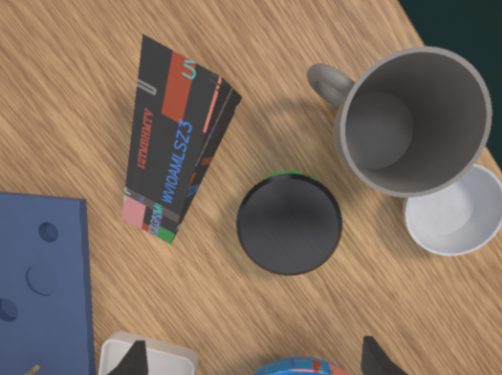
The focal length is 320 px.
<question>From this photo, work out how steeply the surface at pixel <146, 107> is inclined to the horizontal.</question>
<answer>29 degrees.</answer>
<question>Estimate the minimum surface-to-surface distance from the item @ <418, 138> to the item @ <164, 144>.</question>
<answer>2.0 inches.</answer>
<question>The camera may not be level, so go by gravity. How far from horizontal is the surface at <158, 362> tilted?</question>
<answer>0 degrees.</answer>
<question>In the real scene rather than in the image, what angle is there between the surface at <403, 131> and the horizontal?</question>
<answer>0 degrees.</answer>
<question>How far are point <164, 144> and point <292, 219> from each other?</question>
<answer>4.3 inches.</answer>
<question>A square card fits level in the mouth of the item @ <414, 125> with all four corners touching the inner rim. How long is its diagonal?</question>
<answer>3.0 inches.</answer>
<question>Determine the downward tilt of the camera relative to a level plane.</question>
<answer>80 degrees.</answer>
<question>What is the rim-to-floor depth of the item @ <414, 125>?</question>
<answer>3.4 inches.</answer>
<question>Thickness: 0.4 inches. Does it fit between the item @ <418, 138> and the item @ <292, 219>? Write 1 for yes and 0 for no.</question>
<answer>1</answer>
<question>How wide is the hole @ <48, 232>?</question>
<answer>0.8 inches.</answer>
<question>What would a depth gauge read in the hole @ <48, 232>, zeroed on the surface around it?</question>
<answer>0.4 inches.</answer>
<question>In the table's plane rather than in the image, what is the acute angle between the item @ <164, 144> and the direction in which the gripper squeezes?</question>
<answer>62 degrees.</answer>
